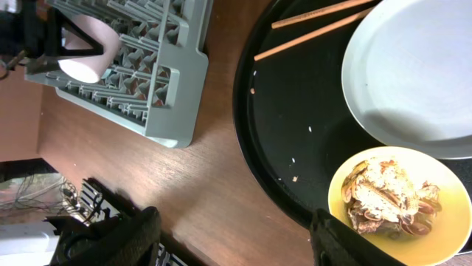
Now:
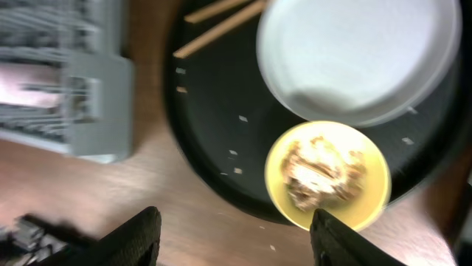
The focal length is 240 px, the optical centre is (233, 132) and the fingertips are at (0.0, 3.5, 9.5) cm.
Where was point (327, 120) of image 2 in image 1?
[406, 146]
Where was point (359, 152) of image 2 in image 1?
[435, 186]
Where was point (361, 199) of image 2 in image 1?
[429, 238]
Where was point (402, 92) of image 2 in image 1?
out of view
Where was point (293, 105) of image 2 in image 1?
[368, 125]
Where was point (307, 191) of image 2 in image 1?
[369, 215]
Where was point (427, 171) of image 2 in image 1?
out of view
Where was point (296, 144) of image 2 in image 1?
[365, 165]
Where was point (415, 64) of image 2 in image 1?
out of view
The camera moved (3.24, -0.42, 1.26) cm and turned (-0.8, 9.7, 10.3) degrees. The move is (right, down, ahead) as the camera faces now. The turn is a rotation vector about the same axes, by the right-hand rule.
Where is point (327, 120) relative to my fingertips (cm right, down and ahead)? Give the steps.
Match in image 1: (406, 146)
Lens distortion: small
Without the rotation = (406, 146) rotated by (0.8, -9.7, -10.3) degrees = (350, 117)
Disparity in x = 350 - 327 = 23 px
Pixels from centre = 350 - 233 = 117 px
Depth = (focal length * move right - pixels from centre * move ahead) / disparity = (240 * 3.24 - 117 * 1.26) / 23 = (777.6 - 147.42) / 23 = 630.18 / 23 = 27.4 cm
Right of the camera = (x - centre x) * depth / focal length = (327 - 233) * 27.4 / 240 = 10.7 cm
Down from the camera = (y - centre y) * depth / focal length = (120 - 132) * 27.4 / 240 = -1.4 cm
From the fingertips = (right, down, depth) - fingertips = (10.7, -1.4, 27.4) - (0.0, 3.5, 9.5) = (10.7, -4.9, 17.9) cm
Would the fingertips close on that exact spot? no
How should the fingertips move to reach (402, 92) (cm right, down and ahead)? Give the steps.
Match in image 1: out of view, so can't triangulate
Depth by eye: about 24.8 cm
Right of the camera = (x - centre x) * depth / focal length = (402 - 233) * 24.8 / 240 = 17.5 cm
Down from the camera = (y - centre y) * depth / focal length = (92 - 132) * 24.8 / 240 = -4.1 cm
From the fingertips = (right, down, depth) - fingertips = (17.5, -4.1, 24.8) - (0.0, 3.5, 9.5) = (17.5, -7.6, 15.3) cm
Would the fingertips close on that exact spot? no
